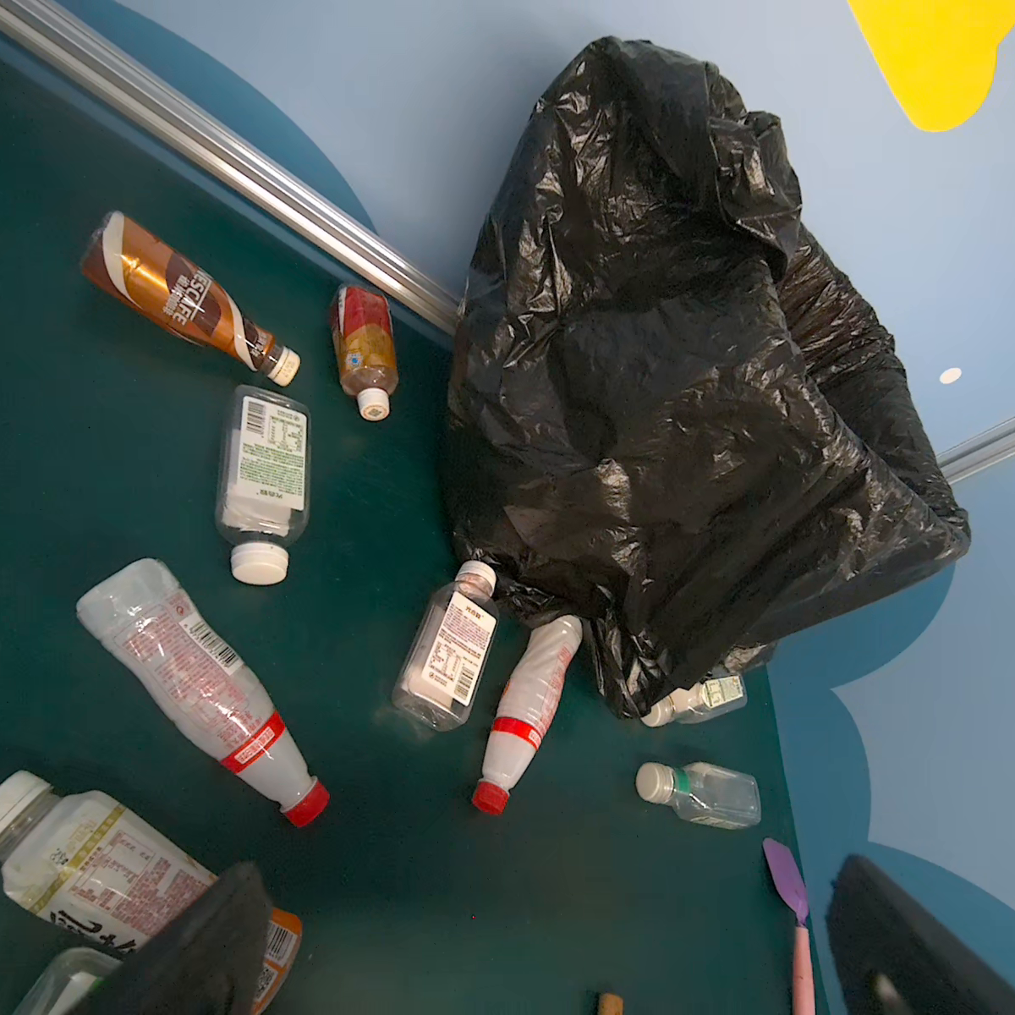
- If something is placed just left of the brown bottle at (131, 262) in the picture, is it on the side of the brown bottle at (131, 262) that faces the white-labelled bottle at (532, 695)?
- No
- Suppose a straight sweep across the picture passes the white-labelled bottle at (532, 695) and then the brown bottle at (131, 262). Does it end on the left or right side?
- Left
